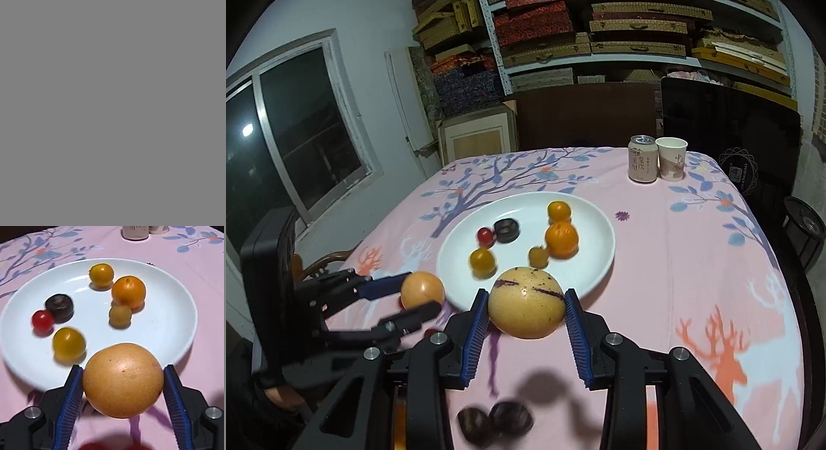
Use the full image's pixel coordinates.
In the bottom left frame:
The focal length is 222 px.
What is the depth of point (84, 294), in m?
0.343
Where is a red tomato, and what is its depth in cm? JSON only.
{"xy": [42, 320], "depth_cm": 26.7}
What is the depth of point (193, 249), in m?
0.468
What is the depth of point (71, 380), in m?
0.103
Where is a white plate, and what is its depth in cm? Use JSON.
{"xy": [172, 328], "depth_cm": 27.7}
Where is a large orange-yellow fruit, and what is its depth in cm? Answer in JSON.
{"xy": [123, 380], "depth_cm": 10.4}
